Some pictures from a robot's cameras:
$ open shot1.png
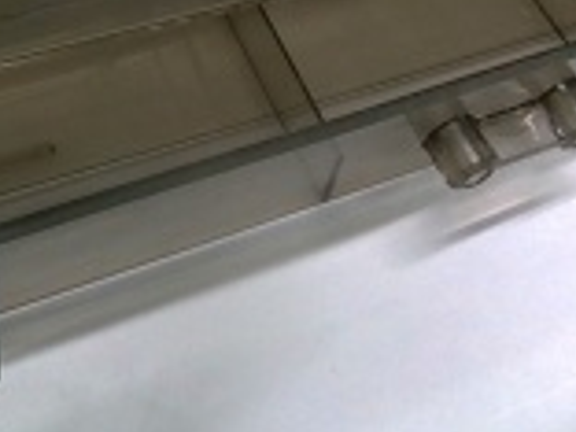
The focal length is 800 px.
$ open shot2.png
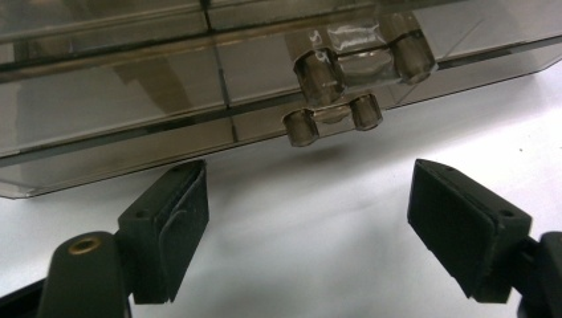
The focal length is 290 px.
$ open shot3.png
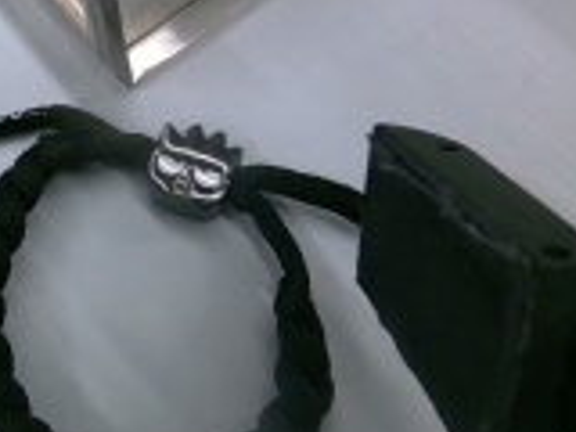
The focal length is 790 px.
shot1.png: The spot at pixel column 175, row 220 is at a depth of 14.3 centimetres.
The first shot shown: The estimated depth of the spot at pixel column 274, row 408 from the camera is 14.3 centimetres.
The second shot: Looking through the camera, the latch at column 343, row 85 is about 7.1 centimetres away.
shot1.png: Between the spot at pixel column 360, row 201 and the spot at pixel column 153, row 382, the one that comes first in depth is the spot at pixel column 153, row 382.
